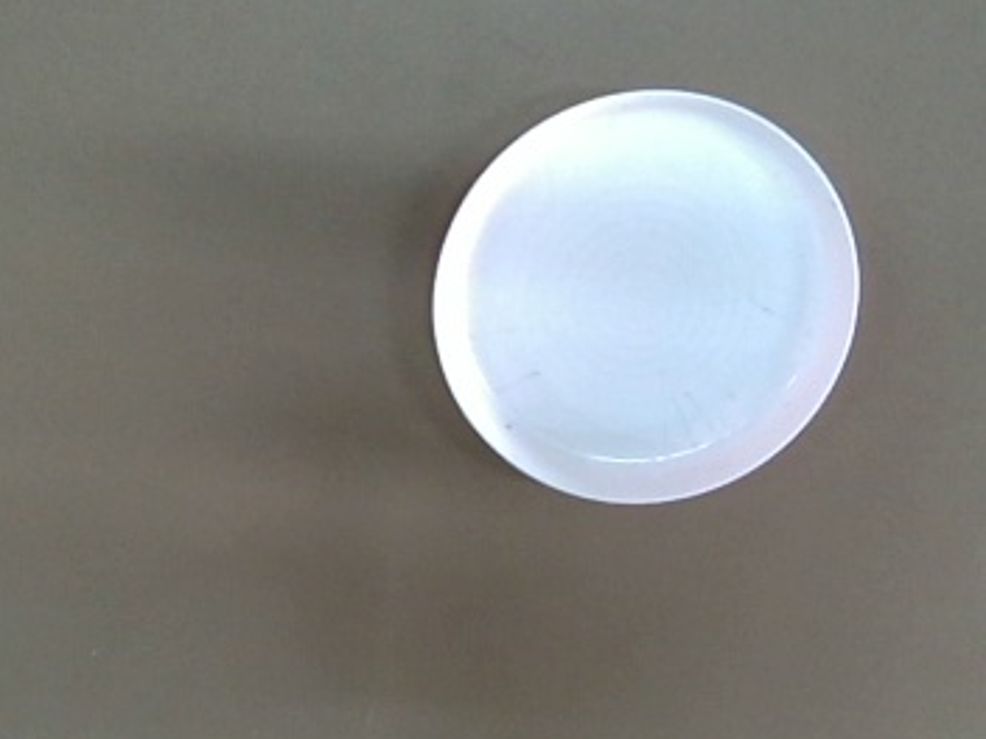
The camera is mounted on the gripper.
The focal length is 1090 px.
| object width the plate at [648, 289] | 7.2 inches. |
